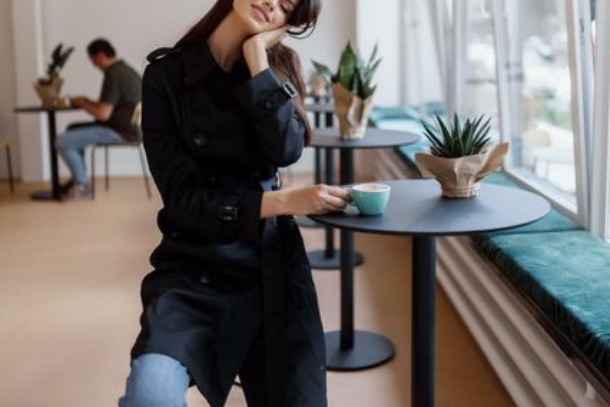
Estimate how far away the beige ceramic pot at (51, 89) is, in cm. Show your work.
Endpoints: (33, 86), (62, 86)
True span ≈ 23.6 cm
Apparent span = 62 − 33 = 29 px
Focal length ≈ 820 px
Depth = focal length × true span ÷ apparent span = 820 × 23.6 ÷ 29 = 667.3 cm
